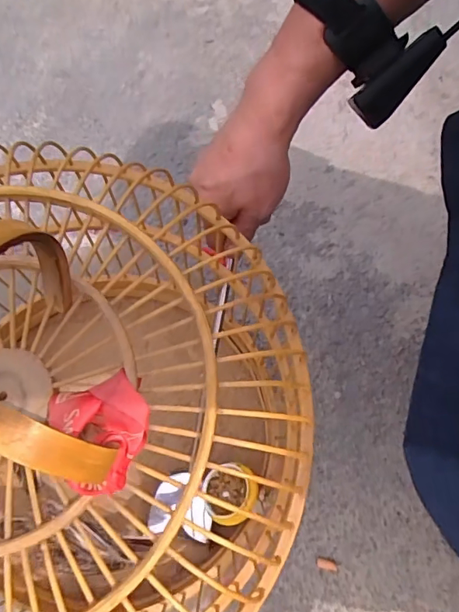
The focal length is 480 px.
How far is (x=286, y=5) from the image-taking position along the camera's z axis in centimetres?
85.5

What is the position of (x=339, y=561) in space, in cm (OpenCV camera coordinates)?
(11.7, 27.2, 51.2)

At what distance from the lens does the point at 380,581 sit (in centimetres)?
50.8

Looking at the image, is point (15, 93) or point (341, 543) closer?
point (341, 543)

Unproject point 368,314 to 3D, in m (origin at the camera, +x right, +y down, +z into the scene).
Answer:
(0.176, 0.011, 0.611)

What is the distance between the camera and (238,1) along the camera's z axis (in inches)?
33.14

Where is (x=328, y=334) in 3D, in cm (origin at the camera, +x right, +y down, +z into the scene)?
(12.4, 3.5, 60.0)

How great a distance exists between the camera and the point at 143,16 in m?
0.811

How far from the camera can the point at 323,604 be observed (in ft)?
1.636

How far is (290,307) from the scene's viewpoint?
2.016 feet

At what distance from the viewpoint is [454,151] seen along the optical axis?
1.293 ft

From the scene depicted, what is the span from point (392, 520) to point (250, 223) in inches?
14.43

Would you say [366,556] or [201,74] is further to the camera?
[201,74]

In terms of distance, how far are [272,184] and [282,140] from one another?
3.3 cm

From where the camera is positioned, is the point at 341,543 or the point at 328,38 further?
the point at 341,543

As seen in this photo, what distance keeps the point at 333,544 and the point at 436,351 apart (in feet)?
0.836

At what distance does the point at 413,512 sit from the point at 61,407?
1.459 ft

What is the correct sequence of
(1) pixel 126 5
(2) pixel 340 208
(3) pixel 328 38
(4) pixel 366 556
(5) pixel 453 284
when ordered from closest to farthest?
(3) pixel 328 38 < (5) pixel 453 284 < (4) pixel 366 556 < (2) pixel 340 208 < (1) pixel 126 5

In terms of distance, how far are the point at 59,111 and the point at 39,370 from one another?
596 mm

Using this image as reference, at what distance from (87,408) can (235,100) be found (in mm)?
640

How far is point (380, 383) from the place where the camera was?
57.5 centimetres

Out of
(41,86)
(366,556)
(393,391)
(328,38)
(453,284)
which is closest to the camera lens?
(328,38)

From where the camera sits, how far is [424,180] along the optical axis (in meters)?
0.693
